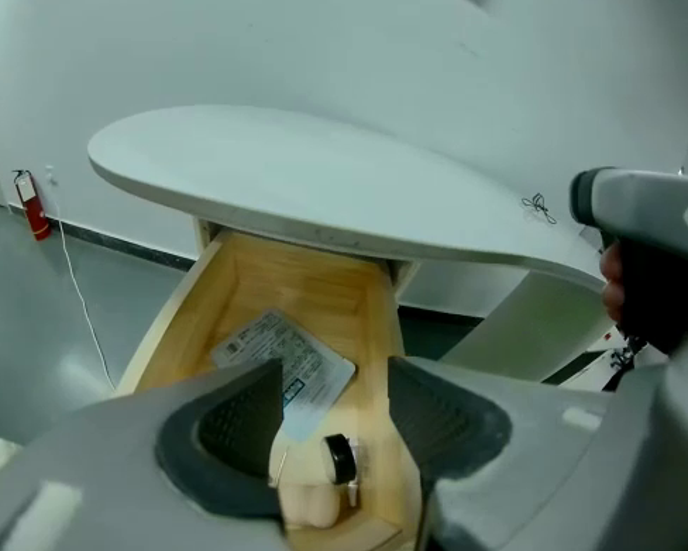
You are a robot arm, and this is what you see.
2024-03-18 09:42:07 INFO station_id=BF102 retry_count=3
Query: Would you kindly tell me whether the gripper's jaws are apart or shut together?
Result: Open
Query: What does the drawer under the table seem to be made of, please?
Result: The drawer seems to be made of light-coloured wood.
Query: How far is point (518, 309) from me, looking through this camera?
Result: Along the camera's viewing axis, point (518, 309) is 55.0 centimetres out.
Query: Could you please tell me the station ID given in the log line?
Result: BF102
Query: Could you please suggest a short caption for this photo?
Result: Gripper reaching over a drawer
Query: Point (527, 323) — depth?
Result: The distance from the camera to point (527, 323) comes out to 50.1 centimetres.
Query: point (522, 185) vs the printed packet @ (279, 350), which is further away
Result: Of the two, point (522, 185) and the printed packet @ (279, 350), the farther is point (522, 185).
